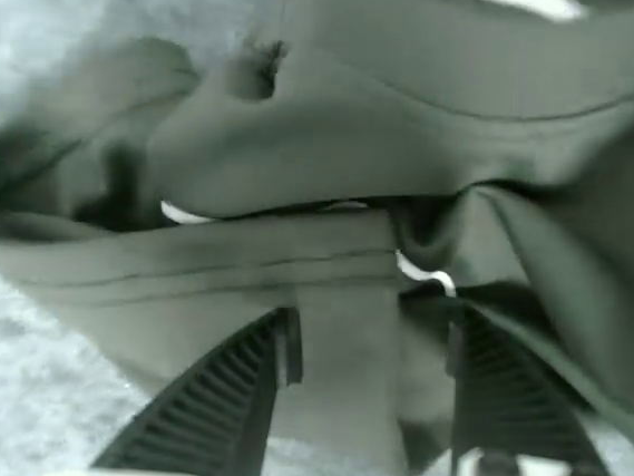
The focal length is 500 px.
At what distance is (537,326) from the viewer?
13.6cm

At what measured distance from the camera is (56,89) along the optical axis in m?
0.152

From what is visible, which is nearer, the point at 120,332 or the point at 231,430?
the point at 231,430

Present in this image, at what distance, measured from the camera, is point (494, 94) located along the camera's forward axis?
11.2 cm

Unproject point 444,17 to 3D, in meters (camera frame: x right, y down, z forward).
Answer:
(0.028, -0.049, 0.112)

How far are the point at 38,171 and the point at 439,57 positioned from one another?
0.115 metres

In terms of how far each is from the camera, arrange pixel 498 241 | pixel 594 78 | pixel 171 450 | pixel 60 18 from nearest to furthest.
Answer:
pixel 171 450
pixel 594 78
pixel 498 241
pixel 60 18

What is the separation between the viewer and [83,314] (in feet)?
0.451

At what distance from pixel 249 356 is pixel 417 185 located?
58mm

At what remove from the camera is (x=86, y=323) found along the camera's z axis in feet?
0.458

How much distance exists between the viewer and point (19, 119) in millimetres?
151

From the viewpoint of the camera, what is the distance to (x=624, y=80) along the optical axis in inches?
4.32

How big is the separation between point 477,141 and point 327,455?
14.4 centimetres

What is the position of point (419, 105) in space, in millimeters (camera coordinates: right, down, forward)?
(23, -30, 114)

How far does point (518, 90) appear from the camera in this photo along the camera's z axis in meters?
0.111

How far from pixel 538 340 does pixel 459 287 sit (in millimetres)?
25

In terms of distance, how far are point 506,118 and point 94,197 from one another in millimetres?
113

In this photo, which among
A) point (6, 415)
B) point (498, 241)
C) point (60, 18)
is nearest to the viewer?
point (498, 241)

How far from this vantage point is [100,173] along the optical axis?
0.146 metres

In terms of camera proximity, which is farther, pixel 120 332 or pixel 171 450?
pixel 120 332

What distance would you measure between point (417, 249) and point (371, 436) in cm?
5.7

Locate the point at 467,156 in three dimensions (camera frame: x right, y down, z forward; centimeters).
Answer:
(3.6, -1.9, 12.0)

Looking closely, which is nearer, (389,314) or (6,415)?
(389,314)
